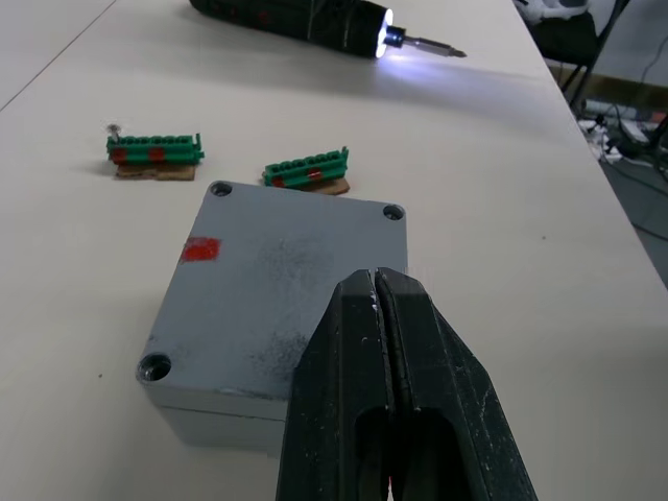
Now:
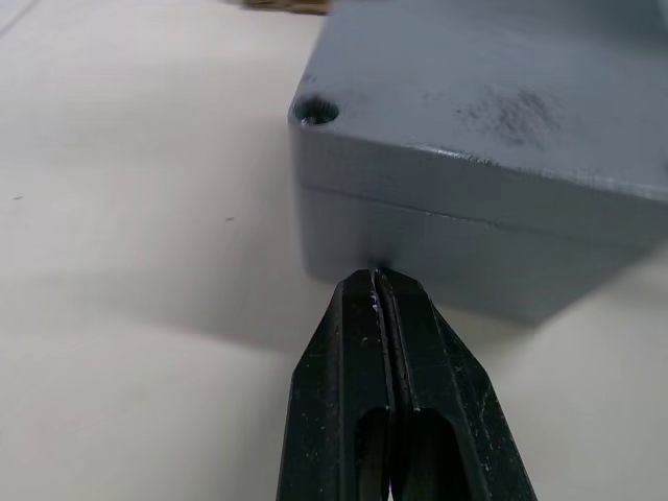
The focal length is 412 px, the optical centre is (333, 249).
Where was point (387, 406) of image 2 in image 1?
on the gripper
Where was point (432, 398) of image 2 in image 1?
on the gripper
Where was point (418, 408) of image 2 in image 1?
on the gripper
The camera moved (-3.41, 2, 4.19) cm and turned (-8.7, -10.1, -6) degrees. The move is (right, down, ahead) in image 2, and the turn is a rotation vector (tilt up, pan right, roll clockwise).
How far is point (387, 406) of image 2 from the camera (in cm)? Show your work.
Same point in image 1: it moves with the camera, so can't triangulate
Depth ≈ 5.7 cm
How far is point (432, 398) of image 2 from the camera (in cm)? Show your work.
Same point in image 1: it moves with the camera, so can't triangulate
Depth ≈ 5.7 cm
